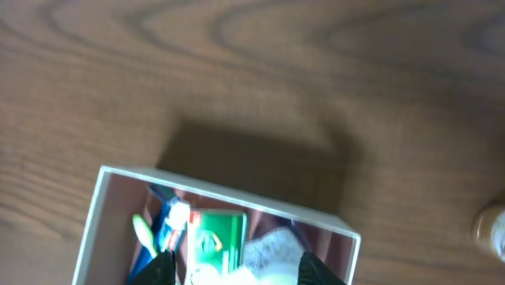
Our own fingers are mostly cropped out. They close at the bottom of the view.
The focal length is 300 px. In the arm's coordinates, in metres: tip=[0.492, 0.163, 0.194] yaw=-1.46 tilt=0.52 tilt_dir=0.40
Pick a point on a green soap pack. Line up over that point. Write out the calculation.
Green soap pack: at (217, 226)
Where the gripper would land: (270, 215)
Offset right in the image ~ -0.047 m
Offset up in the image ~ -0.009 m
Image right, in the arm's axes = (cos(yaw), sin(yaw)) = (cos(-1.46), sin(-1.46)) = (0.111, -0.994)
Image up, in the arm's axes = (-sin(yaw), cos(yaw)) = (0.994, 0.111)
Move = offset right * image right + offset up * image up = -0.047 * (0.111, -0.994) + (-0.009) * (0.994, 0.111) = (-0.014, 0.046) m
Goal = tip + move = (0.492, 0.163) + (-0.014, 0.046) = (0.478, 0.209) m
Length of the move = sqrt((-0.014)**2 + 0.046**2) = 0.048 m
Lined up to begin with (within 0.02 m)? 0.048 >= 0.02, so no
